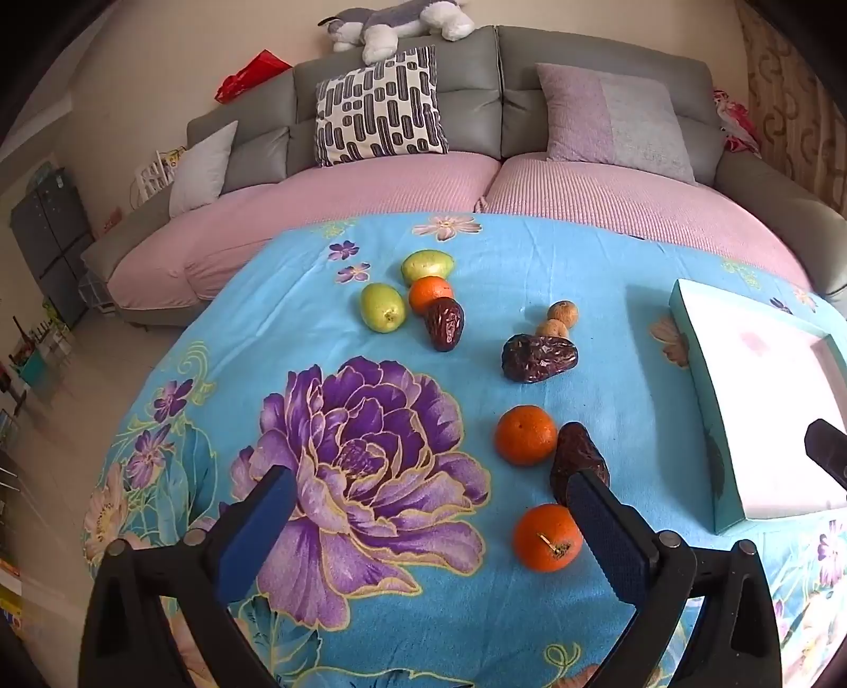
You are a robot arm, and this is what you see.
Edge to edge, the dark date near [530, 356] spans 0.031 meters.
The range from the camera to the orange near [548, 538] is 0.130 meters.
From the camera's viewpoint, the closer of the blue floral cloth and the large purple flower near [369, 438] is the blue floral cloth.
